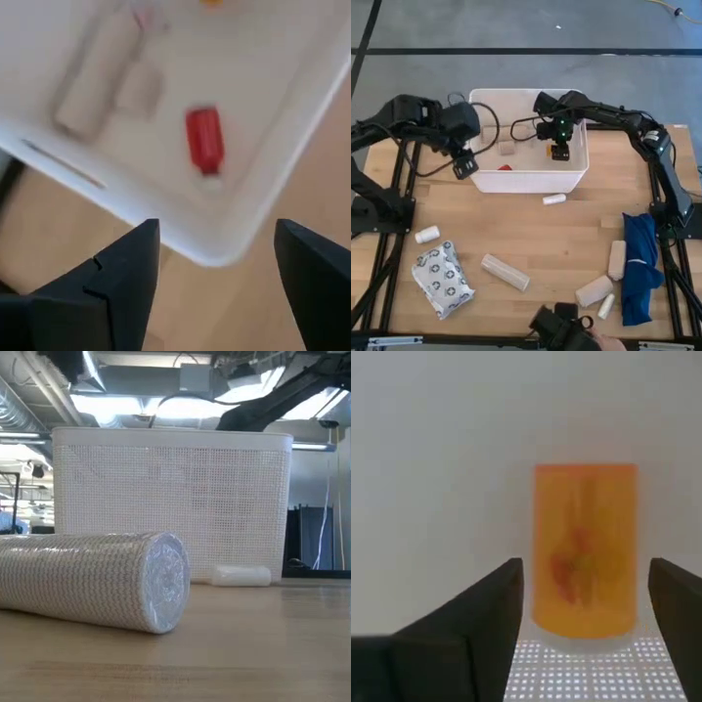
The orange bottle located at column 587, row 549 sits 3.1 cm from the gripper's fingertips.
